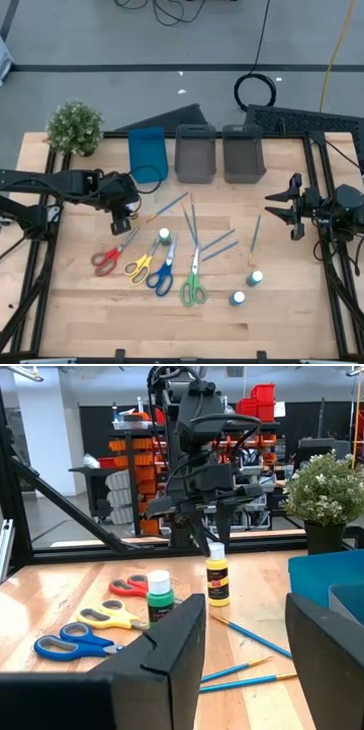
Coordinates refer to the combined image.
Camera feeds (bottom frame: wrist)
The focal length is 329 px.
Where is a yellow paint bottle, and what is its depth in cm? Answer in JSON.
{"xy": [218, 583], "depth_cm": 50.8}
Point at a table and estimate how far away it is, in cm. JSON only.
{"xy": [237, 606], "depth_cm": 52.3}
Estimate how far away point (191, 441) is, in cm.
45.2
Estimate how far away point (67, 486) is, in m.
4.85
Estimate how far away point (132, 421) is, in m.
2.49
